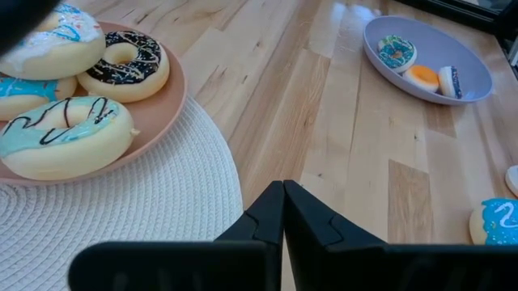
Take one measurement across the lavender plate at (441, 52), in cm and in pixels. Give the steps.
True size ≈ 18.8 cm
Edges: (364, 32), (489, 94)
Apparent size = √((489 - 364)² + (94 - 32)²) = 140 px
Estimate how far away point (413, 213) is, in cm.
24.6
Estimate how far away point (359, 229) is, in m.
0.065
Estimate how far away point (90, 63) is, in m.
0.213
